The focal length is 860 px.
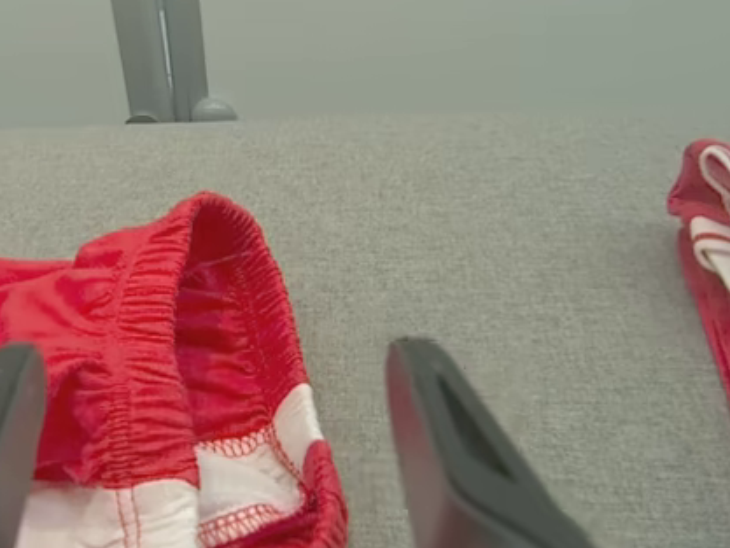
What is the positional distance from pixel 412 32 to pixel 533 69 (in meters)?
0.092

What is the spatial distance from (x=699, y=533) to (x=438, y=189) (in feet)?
0.544

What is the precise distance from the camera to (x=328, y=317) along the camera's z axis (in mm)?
283

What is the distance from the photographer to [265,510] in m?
0.206

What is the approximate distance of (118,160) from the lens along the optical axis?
0.371 metres

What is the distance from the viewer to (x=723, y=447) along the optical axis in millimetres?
250

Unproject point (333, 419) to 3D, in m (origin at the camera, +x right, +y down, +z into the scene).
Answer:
(-0.009, 0.042, 0.248)

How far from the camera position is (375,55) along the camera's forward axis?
0.664 m

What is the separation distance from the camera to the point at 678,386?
0.268 meters

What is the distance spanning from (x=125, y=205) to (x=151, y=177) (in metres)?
0.026

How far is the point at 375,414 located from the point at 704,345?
0.340 ft

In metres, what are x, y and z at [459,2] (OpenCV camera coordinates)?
(0.065, -0.192, 0.642)

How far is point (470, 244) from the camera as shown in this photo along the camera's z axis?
1.054 feet

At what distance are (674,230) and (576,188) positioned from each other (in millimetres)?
40

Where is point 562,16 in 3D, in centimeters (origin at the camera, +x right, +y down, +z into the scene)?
(13.5, -17.9, 64.6)

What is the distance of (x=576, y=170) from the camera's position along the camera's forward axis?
37.0 centimetres

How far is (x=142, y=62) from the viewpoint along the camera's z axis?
0.656 metres
